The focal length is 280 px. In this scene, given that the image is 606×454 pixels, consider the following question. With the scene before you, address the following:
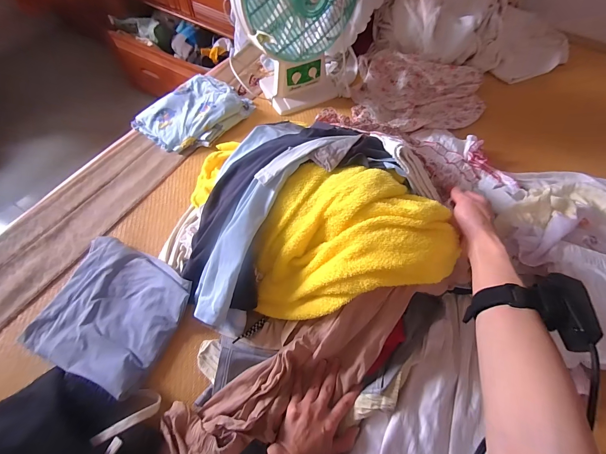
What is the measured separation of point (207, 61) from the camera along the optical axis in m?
1.145

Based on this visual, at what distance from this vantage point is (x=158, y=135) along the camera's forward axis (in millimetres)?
681

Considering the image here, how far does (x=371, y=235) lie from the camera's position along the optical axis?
13.96 inches

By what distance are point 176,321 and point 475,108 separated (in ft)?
2.904

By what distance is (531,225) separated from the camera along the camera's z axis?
51.6cm

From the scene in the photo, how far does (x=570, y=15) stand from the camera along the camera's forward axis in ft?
4.132

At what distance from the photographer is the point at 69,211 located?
23.04 inches

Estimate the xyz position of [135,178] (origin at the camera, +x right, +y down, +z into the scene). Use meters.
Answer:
(-0.387, -0.113, 0.639)

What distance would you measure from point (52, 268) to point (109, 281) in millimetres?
131

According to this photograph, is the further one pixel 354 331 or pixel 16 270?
pixel 16 270

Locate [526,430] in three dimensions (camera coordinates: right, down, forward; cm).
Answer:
(16.0, 14.5, 19.7)

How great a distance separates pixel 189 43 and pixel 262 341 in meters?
1.311

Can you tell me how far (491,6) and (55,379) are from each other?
52.11 inches

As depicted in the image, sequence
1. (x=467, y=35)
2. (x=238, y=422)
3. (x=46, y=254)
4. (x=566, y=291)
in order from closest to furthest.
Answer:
(x=566, y=291)
(x=238, y=422)
(x=46, y=254)
(x=467, y=35)

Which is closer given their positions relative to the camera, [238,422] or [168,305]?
[238,422]

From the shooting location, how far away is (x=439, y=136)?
0.682 metres

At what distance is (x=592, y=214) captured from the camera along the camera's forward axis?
52.9 cm

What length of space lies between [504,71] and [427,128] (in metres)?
0.383

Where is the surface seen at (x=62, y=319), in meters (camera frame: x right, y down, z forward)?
(-0.415, 0.159, 0.475)

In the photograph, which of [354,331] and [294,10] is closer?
[354,331]

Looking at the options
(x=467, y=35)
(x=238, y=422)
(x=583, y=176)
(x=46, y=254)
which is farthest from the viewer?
(x=467, y=35)

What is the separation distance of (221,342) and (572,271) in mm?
583

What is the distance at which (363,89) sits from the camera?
0.798 m
